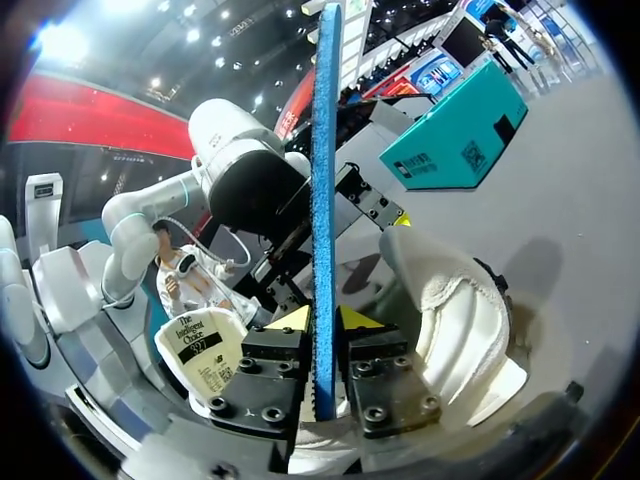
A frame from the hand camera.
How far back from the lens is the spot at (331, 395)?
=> I'd estimate 6.8 centimetres.
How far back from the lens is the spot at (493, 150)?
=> I'd estimate 26.6 centimetres.
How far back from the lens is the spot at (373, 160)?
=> I'd estimate 244.2 centimetres.
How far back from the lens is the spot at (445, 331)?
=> I'd estimate 6.9 centimetres.
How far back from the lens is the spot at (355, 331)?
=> I'd estimate 8.4 centimetres.
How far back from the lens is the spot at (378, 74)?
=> I'd estimate 609.5 centimetres.
